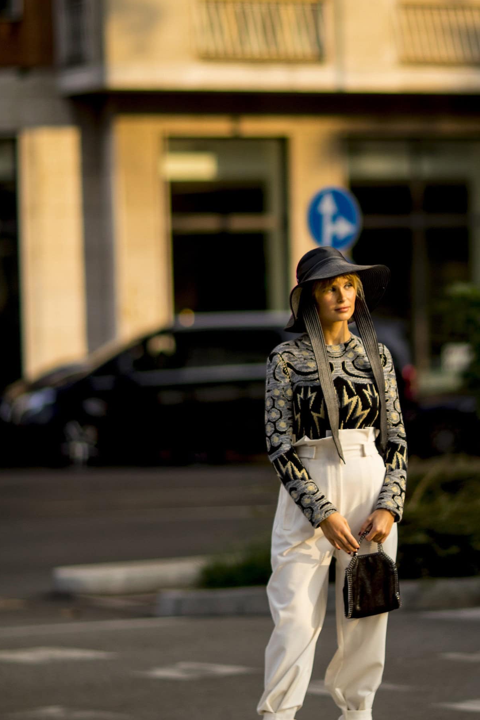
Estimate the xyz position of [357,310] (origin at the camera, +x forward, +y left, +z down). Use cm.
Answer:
(616, -40, -17)

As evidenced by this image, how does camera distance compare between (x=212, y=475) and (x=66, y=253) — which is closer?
(x=212, y=475)

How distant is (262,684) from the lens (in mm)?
8683

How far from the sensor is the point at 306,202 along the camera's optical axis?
30.1 m

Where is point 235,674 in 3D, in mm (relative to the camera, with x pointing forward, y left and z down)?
(8988, 23, 1587)

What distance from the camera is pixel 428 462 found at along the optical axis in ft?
43.1

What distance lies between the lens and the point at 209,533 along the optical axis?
15631 millimetres

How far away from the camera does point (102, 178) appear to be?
29.3 metres

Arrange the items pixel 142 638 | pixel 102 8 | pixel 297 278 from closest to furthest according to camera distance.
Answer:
pixel 297 278, pixel 142 638, pixel 102 8

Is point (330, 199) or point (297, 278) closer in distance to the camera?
point (297, 278)

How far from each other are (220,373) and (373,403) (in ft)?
60.9

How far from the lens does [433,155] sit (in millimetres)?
31008

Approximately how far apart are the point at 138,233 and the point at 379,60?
4.84 meters

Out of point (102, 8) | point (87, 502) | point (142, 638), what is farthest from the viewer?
point (102, 8)

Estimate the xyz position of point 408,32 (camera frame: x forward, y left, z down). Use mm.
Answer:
(29668, -2780, -5421)

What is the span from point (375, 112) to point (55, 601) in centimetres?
1945

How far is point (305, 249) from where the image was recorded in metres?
29.5

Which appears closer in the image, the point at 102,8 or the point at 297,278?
the point at 297,278

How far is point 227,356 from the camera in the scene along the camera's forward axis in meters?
24.5

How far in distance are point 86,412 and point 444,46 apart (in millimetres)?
10064

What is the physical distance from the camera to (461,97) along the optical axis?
101 feet

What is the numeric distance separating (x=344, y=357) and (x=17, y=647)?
4.87 metres

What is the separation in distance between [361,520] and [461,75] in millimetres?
24724
